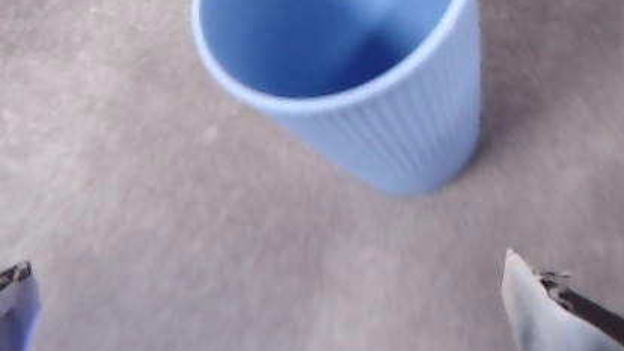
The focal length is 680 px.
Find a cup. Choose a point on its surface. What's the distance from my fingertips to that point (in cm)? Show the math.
Where the fingertips would meet: pixel (276, 282), depth ~ 13.4 cm
Cup: pixel (336, 21), depth ~ 24.6 cm
Ahead = object depth - fingertip depth = 24.6 - 13.4 = 11.2 cm
Right of the fingertips ~ 2.2 cm
Down from the fingertips ~ -7.3 cm
Straight-line distance = sqrt(ahead**2 + right**2 + down**2) = sqrt(11.2**2 + 2.2**2 + (-7.3)**2) = 13.5 cm
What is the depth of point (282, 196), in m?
0.285
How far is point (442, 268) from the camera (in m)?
0.247
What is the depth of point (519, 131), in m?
0.254
